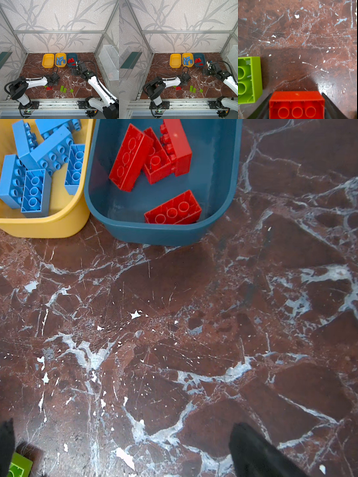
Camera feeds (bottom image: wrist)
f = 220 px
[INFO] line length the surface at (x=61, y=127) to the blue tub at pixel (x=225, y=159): 23 cm.
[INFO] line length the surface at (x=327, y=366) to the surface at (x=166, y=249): 22 cm.
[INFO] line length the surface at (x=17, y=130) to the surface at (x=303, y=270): 43 cm.
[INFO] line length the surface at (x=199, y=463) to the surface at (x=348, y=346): 20 cm.
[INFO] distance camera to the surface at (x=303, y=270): 31 cm.
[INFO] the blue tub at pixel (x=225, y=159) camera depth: 29 cm.
